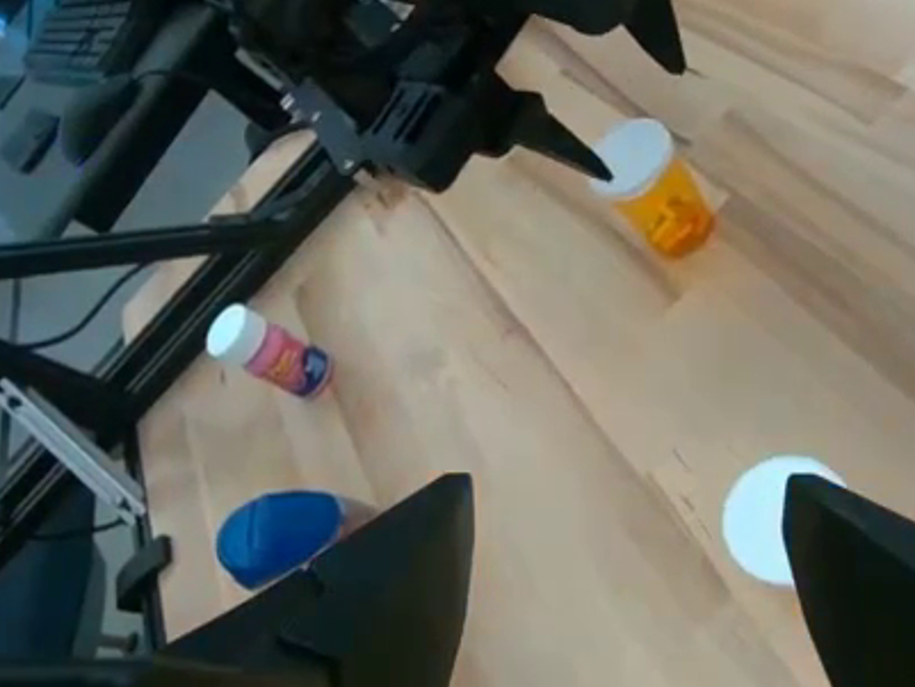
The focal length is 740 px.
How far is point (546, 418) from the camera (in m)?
0.41
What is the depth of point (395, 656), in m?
0.07
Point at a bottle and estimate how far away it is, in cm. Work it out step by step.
Pixel: (249, 343)
Edge pixels: (212, 323), (327, 381)
Apparent size = √((327 − 212)² + (381 − 323)²) = 129 px
Real size ≈ 8.4 cm
Depth = focal length × real size ÷ apparent size = 740 × 8.4 ÷ 129 = 48.2 cm
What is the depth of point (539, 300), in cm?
45.3
